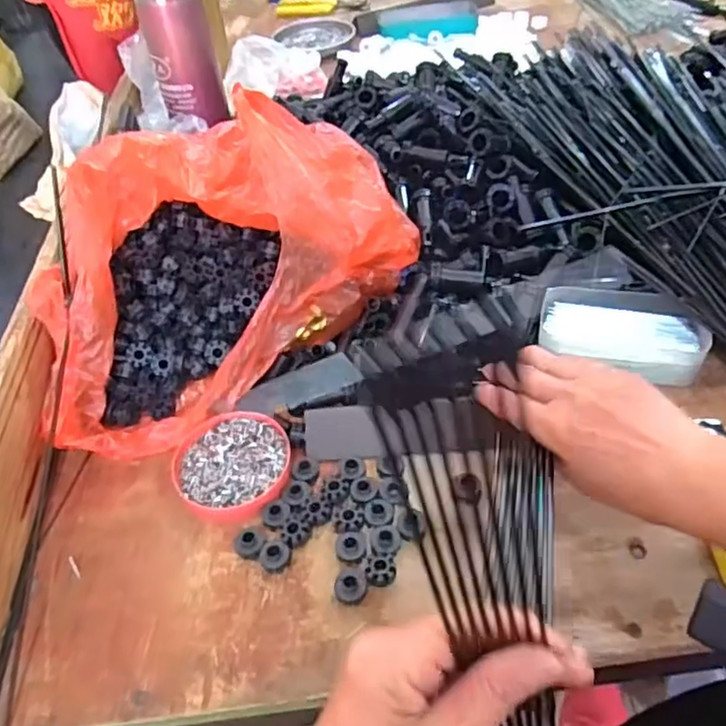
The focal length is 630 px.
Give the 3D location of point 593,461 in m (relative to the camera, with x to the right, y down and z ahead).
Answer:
(0.131, 0.056, 0.358)

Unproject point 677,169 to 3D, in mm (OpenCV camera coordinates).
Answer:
(263, -162, 531)

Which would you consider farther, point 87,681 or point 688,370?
point 688,370

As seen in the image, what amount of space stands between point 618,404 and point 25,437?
1.259 feet

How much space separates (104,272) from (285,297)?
0.14m

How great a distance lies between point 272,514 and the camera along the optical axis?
16.28 inches

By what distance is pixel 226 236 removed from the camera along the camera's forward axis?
0.51m

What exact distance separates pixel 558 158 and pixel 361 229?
0.794 feet

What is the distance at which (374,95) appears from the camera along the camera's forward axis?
2.249ft

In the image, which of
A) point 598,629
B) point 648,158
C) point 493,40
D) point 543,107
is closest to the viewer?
point 598,629

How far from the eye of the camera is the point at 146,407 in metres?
0.49

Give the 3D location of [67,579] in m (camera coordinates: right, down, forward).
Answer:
(-0.189, 0.139, 0.405)

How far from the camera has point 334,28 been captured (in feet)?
3.49

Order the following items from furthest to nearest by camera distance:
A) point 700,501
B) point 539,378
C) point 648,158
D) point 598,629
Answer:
point 648,158 > point 539,378 > point 598,629 > point 700,501

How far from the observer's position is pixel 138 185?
50.2cm

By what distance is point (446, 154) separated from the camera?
2.052ft

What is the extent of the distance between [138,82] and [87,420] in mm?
473

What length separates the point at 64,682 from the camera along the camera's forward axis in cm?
36.2

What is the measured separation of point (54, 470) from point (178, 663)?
0.18 meters

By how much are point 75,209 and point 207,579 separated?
0.29 metres

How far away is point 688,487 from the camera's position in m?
0.32

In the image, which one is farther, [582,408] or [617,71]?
[617,71]
